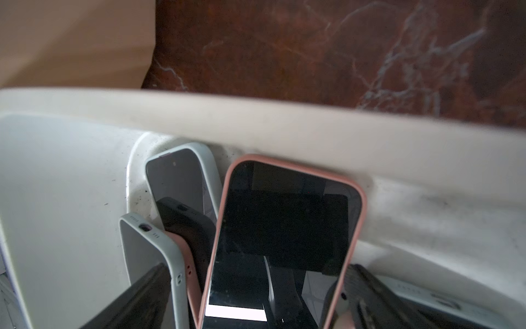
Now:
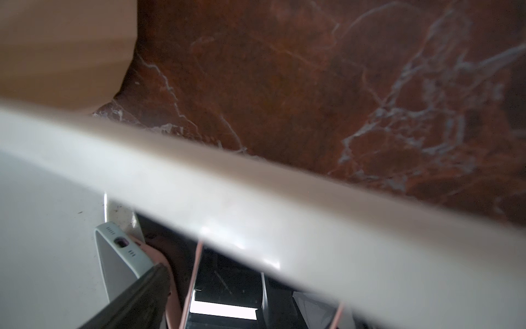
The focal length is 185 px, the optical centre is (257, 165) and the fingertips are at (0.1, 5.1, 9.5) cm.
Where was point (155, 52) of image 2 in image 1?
[170, 57]
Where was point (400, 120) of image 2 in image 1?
[386, 100]
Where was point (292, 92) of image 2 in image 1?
[293, 83]
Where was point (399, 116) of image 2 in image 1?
[385, 97]
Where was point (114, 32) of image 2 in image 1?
[137, 42]
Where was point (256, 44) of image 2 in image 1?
[260, 44]
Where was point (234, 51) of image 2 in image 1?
[242, 52]
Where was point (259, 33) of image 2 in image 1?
[262, 35]
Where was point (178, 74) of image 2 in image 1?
[192, 74]
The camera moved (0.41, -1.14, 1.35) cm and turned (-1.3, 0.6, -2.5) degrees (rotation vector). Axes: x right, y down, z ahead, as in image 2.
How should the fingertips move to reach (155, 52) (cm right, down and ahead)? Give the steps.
Match in image 1: (170, 57)
Lens distortion: small
Corrected for the turn = (170, 57) rotated by (1.3, -0.6, 2.5) degrees = (171, 47)
Shift in x = 171 − 155 = 16 px
Pixels from centre = 171 − 257 = -86 px
Depth = (focal length × move right − pixels from centre × move ahead) ÷ shift = (185 × 0.41 − (-86) × 1.35) ÷ 16 = (75.85 − (-116.1)) ÷ 16 = 191.95 ÷ 16 = 12.0 cm
Right of the camera ≈ -6.6 cm
Down from the camera ≈ -6.8 cm
Offset = (right, down, depth) − fingertips = (-6.6, -6.8, 12.0) − (0.1, 5.1, 9.5) = (-6.7, -11.9, 2.5) cm
Would closing now pinch that exact spot? no
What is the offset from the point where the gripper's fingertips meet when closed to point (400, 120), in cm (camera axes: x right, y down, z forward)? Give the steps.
Match in image 1: (386, 100)
Lens distortion: small, but non-square pixels can throw off triangulation
Depth by eye ≈ 7.5 cm
Right of the camera = (x − centre x) × depth ÷ focal length = (400 − 257) × 7.5 ÷ 185 = 5.8 cm
Down from the camera = (y − centre y) × depth ÷ focal length = (120 − 165) × 7.5 ÷ 185 = -1.8 cm
Offset = (right, down, depth) − fingertips = (5.8, -1.8, 7.5) − (0.1, 5.1, 9.5) = (5.7, -6.9, -2.0) cm
Would closing now pinch that exact spot? no
